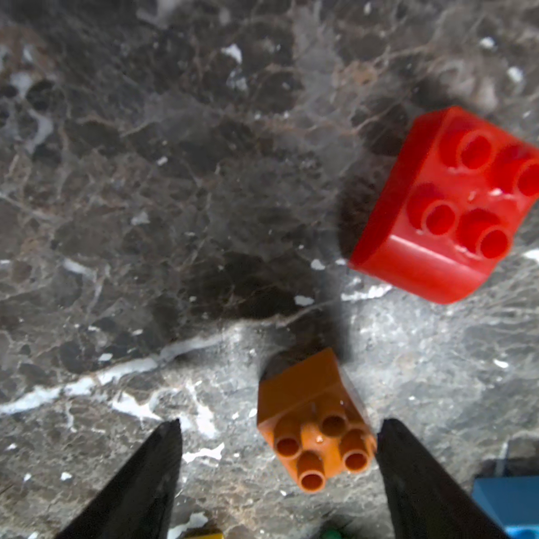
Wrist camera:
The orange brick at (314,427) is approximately 0.031 m in width.
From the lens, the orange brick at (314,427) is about 0.097 m away.
